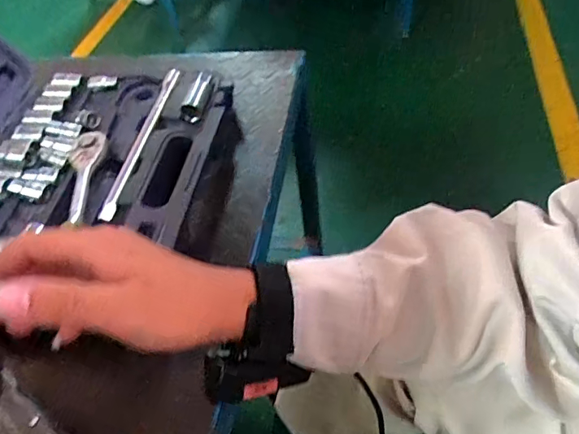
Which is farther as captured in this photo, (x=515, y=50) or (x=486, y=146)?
(x=486, y=146)

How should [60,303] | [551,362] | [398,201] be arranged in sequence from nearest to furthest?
1. [60,303]
2. [551,362]
3. [398,201]

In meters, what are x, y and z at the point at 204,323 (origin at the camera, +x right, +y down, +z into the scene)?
(-0.049, 0.061, 0.276)

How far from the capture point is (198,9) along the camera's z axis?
188.8 cm

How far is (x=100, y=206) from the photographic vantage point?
18.65 inches

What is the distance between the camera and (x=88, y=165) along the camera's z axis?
19.40 inches

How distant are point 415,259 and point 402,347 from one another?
5.7 centimetres

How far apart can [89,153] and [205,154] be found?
121 mm

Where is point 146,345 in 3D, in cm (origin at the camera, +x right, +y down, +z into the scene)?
(-8.0, 7.1, 26.7)

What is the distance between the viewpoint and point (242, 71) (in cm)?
64.1

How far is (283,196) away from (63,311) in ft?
2.194

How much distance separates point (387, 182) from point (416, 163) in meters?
0.072

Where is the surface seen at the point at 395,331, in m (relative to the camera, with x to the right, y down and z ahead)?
(0.068, 0.073, 0.306)

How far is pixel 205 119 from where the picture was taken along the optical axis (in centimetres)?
55.2

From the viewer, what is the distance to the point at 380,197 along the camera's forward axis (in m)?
0.884

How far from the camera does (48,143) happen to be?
54.7 centimetres

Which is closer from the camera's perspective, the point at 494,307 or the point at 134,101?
the point at 494,307

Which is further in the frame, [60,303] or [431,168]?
[431,168]

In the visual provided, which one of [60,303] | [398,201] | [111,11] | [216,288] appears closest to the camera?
[60,303]

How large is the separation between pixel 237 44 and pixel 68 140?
162.9 centimetres

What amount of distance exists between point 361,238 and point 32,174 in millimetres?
626

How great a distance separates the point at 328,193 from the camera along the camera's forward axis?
88.9 centimetres

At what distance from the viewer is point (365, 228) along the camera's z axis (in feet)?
3.104
